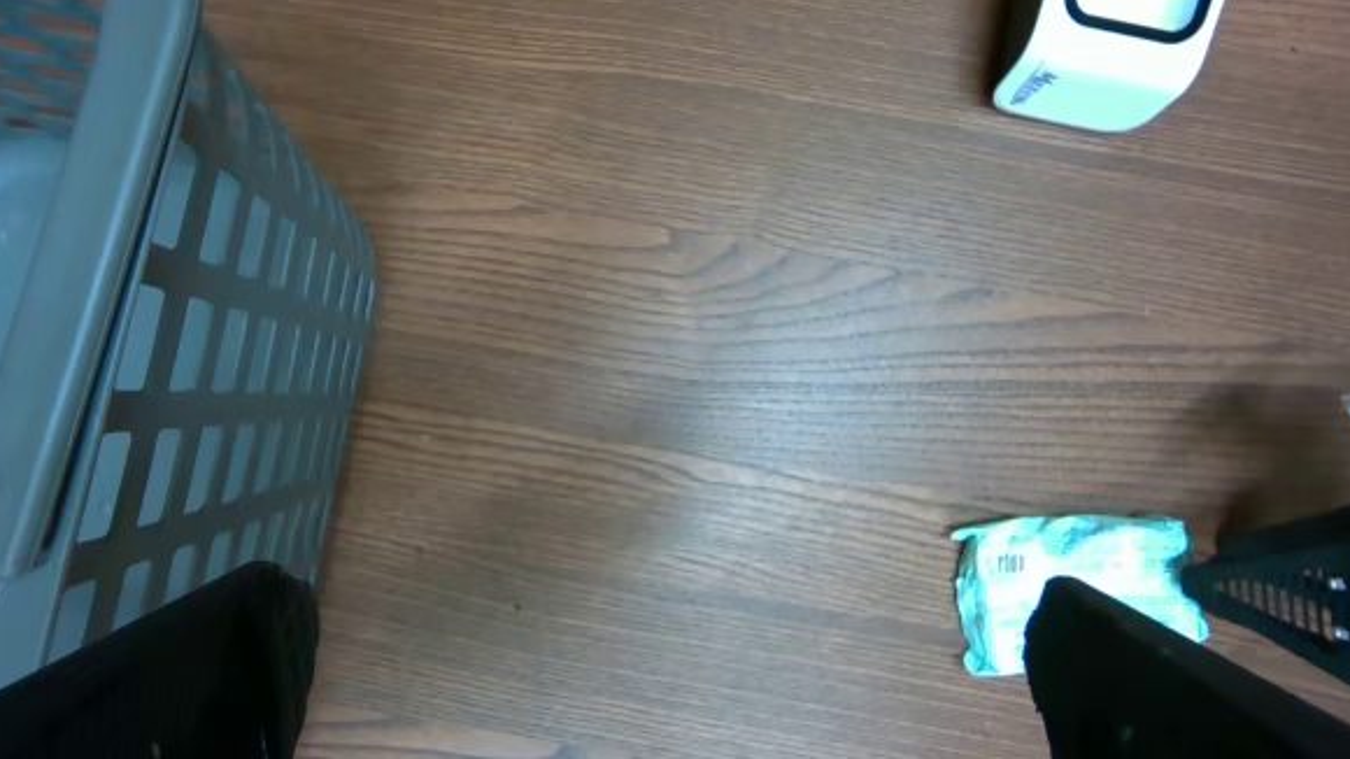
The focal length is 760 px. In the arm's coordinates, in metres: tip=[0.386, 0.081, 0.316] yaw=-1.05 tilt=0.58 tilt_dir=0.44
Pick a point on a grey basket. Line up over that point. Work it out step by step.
Grey basket: at (166, 245)
Where the gripper would land: (634, 473)
Gap right in the image ≈ -0.117 m
Gap up in the image ≈ 0.066 m
Image right, in the arm's axes = (cos(yaw), sin(yaw)) = (cos(-1.05), sin(-1.05)) = (0.498, -0.867)
Image up, in the arm's axes = (-sin(yaw), cos(yaw)) = (0.867, 0.498)
Move = gap right * image right + gap up * image up = -0.117 * (0.498, -0.867) + 0.066 * (0.867, 0.498) = (-0.001, 0.134) m
Target = tip + move = (0.386, 0.081) + (-0.001, 0.134) = (0.385, 0.215) m
Length of the move = sqrt((-0.001)^2 + 0.134^2) = 0.134 m
Already lined up (within 0.02 m)? 0.134 >= 0.02, so no
